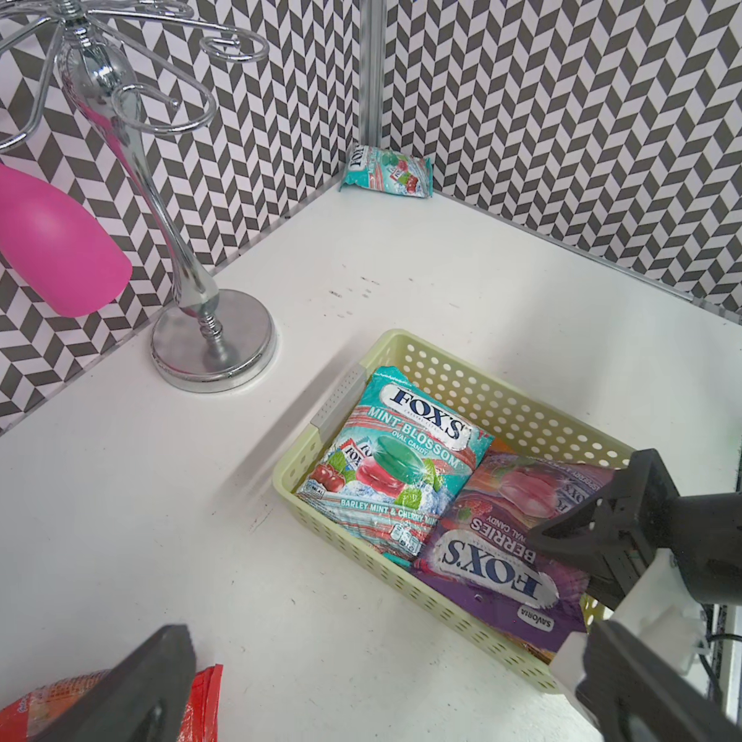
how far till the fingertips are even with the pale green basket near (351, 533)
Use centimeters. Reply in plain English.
Roughly 19.7 centimetres ahead of the tips.
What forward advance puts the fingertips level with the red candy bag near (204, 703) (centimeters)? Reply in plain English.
That'd be 11.1 centimetres.
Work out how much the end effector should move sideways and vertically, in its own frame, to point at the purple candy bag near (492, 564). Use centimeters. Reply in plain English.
In the gripper's own frame, pointing the fingers straight at the purple candy bag near (492, 564) calls for a shift of 9.8 centimetres to the right and 16.9 centimetres down.
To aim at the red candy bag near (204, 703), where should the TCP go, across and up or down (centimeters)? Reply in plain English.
Shift 11.8 centimetres to the left and 23.4 centimetres down.
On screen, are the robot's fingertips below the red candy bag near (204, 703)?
No.
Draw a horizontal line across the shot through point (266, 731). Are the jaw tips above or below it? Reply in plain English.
In the shot, the jaw tips are above point (266, 731).
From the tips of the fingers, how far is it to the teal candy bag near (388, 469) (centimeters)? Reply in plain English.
Around 27.0 centimetres to the teal candy bag near (388, 469).
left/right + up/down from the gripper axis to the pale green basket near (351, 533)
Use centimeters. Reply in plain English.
The alignment correction needed for the pale green basket near (351, 533) in the tool frame is 1.2 centimetres to the left and 16.4 centimetres down.
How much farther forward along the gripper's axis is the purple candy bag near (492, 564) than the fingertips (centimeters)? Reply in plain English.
17.2 centimetres in the pointing direction.
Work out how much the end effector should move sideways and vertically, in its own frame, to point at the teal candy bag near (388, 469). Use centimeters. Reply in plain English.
The in-plane displacement from the gripper axis to the teal candy bag near (388, 469) amounts to 2.0 centimetres to the right and 13.1 centimetres down.
